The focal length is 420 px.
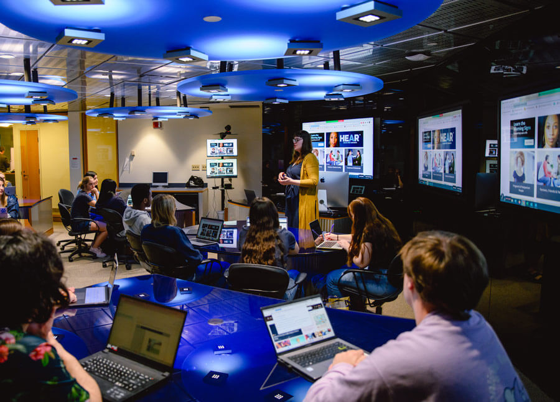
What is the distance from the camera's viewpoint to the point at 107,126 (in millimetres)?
11250

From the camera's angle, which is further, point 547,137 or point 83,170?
point 83,170

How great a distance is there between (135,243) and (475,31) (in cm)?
400

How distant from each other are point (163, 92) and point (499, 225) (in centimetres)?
704

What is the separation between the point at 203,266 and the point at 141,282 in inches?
60.1

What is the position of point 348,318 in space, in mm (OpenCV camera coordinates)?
(328, 566, 2004)

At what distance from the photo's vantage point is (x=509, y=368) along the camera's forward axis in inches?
44.8

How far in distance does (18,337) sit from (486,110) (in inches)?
187

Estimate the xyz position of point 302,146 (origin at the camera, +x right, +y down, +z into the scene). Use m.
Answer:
(0.26, -0.65, 4.96)

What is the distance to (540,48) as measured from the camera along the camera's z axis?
10.1ft

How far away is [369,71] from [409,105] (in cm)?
85

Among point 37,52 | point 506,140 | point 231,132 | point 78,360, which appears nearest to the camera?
point 78,360

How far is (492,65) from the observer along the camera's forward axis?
3.93m

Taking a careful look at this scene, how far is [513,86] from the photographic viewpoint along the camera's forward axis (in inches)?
137

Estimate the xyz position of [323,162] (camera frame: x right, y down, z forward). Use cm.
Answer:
(78, -70, 751)

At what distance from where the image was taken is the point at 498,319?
3.60m

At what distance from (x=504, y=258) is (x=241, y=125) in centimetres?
824

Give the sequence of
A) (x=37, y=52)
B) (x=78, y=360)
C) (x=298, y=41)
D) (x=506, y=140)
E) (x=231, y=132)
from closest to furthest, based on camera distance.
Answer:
(x=78, y=360), (x=298, y=41), (x=506, y=140), (x=37, y=52), (x=231, y=132)

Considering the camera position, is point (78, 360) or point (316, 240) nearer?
point (78, 360)

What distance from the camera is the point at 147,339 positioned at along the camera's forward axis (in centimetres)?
162

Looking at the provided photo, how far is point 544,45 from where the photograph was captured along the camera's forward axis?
119 inches

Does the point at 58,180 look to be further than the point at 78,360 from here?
Yes

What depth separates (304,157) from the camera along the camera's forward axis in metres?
4.96
